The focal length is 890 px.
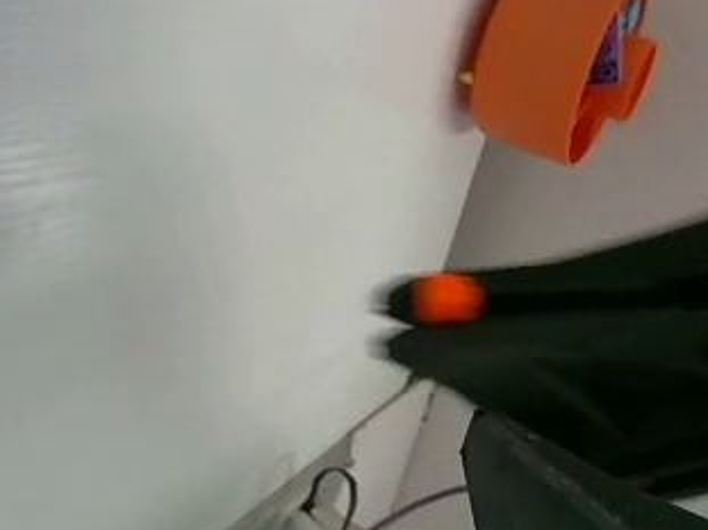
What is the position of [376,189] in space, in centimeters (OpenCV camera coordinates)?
(1.5, -5.3, 65.1)

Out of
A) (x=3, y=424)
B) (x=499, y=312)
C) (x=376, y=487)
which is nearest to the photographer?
(x=499, y=312)

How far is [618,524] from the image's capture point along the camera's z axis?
9.6 centimetres

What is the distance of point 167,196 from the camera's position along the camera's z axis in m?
0.416

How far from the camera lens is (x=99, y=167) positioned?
362 mm

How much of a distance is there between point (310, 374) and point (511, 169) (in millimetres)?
341

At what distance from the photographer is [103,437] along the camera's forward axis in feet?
1.454

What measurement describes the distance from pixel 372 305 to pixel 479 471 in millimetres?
596

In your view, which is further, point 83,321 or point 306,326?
point 306,326

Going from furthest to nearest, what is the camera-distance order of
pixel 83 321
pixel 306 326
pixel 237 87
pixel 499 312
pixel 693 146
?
pixel 693 146 > pixel 306 326 > pixel 237 87 > pixel 83 321 > pixel 499 312

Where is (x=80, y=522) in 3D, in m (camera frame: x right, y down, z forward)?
(-0.145, 0.137, 0.453)

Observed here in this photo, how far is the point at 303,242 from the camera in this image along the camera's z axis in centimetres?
57.2

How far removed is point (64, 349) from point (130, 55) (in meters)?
0.132

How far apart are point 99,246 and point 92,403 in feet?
0.289

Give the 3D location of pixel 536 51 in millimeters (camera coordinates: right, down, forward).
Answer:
(128, -152, 668)

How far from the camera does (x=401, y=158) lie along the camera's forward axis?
0.669 m

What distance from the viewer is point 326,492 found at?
2.551 feet

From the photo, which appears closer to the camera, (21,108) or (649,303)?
(649,303)

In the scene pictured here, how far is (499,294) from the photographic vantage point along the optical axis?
0.235m

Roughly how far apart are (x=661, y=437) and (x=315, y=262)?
381 millimetres

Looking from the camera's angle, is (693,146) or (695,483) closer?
(695,483)

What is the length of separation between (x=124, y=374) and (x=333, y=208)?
209mm

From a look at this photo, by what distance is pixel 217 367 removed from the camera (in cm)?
53.1
